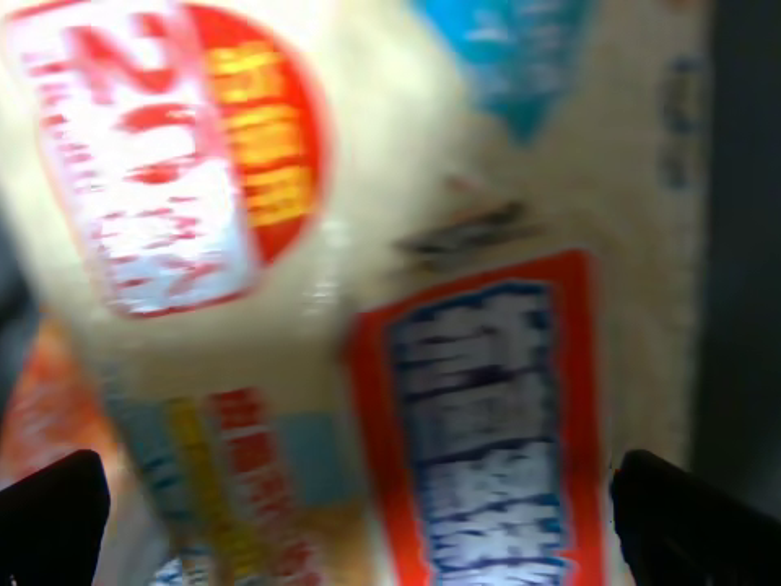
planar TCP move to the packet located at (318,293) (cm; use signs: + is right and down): 0, -4
